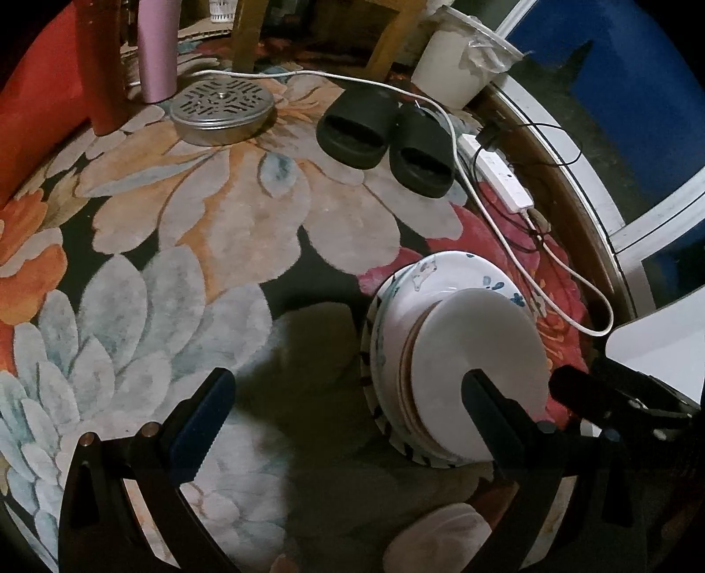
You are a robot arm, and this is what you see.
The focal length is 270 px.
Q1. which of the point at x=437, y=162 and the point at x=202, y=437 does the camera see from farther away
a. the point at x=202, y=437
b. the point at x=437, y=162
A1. b.

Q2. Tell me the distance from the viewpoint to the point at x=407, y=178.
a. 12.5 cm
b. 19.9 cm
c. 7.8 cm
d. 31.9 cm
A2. d.

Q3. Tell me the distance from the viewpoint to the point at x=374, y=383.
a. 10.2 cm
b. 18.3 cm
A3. b.

